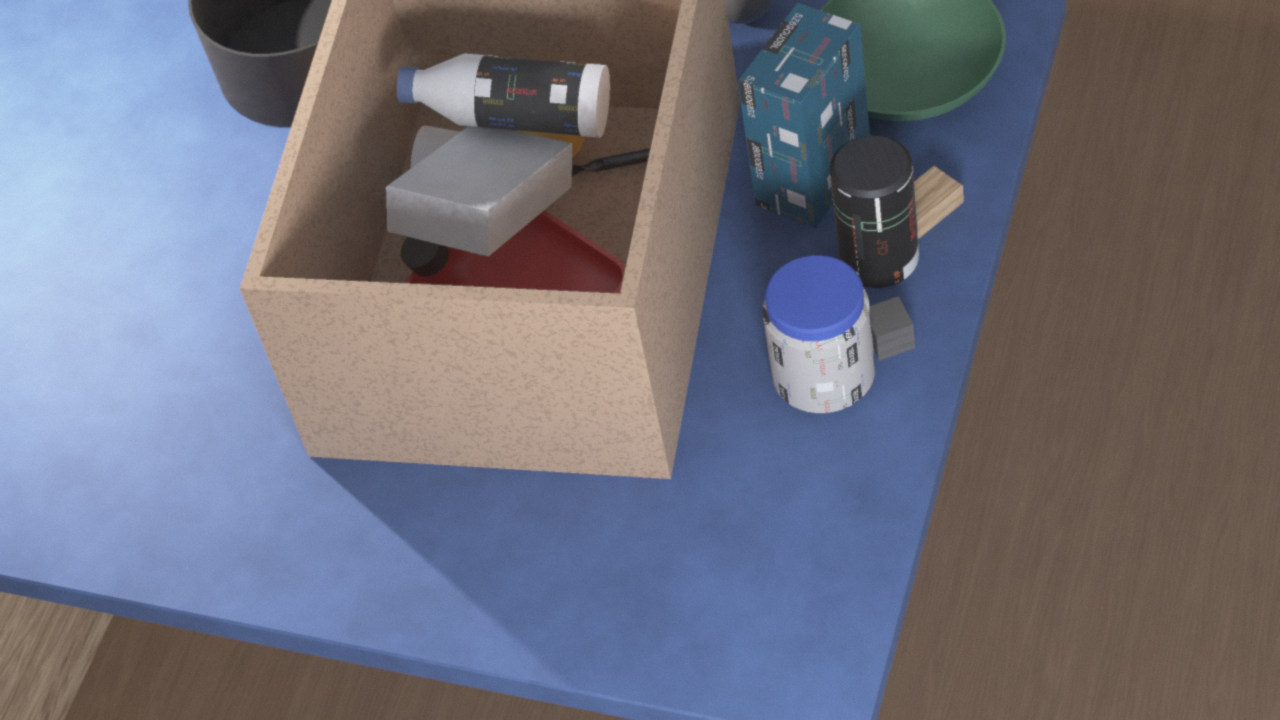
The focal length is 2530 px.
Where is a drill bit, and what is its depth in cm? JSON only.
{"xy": [613, 161], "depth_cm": 218.6}
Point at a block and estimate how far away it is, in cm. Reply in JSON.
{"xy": [891, 328], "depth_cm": 201.7}
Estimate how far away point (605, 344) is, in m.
1.863
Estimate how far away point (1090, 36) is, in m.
3.273
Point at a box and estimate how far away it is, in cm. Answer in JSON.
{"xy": [803, 110], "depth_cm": 201.6}
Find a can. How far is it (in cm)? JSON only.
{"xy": [875, 209], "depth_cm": 199.9}
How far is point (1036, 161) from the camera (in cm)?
315.8
